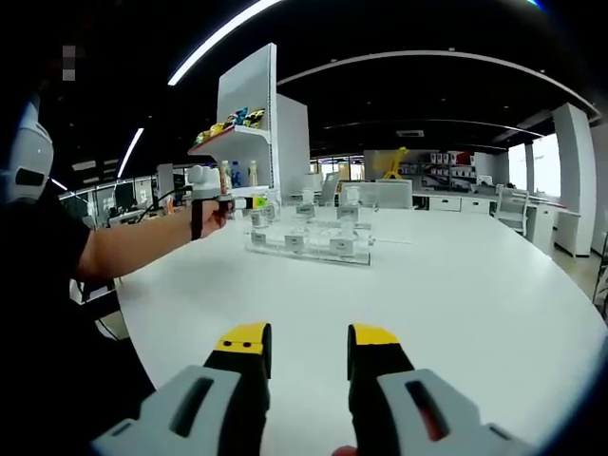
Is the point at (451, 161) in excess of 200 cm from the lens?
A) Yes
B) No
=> A
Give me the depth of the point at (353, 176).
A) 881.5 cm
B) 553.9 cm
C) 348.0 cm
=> B
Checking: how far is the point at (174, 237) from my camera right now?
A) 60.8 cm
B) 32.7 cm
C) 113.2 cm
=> B
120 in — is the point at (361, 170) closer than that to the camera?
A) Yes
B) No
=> B
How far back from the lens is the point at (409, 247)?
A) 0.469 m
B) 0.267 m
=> A
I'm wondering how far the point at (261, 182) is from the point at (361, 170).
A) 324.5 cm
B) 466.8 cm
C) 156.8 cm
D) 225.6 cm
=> B
